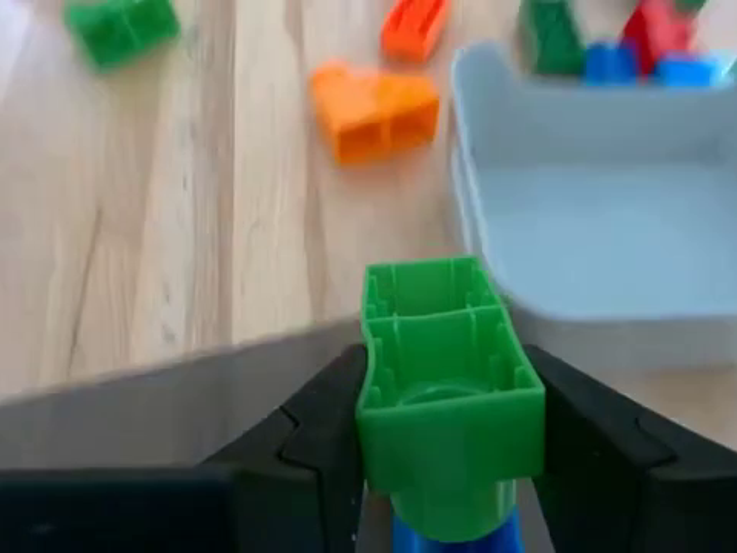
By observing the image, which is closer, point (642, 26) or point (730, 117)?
point (730, 117)

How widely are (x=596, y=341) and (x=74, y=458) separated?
0.213m

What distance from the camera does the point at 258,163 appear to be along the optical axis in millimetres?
292

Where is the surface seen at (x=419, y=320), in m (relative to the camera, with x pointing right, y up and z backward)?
(0.011, -0.010, -0.108)

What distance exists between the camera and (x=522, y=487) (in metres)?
0.199

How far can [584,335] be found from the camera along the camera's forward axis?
0.170m

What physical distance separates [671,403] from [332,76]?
0.803 ft

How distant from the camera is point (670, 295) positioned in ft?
0.804

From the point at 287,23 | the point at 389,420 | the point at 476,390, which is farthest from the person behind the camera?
the point at 287,23

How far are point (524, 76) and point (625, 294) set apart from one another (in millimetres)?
172

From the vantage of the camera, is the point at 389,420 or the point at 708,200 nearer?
the point at 389,420

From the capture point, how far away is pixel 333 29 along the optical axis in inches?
14.03

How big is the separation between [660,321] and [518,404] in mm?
105

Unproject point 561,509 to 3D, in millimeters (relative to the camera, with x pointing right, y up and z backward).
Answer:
(31, -37, -78)

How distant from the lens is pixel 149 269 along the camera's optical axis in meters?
0.255

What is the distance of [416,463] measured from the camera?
0.281 feet

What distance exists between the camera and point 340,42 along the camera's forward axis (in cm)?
34.9
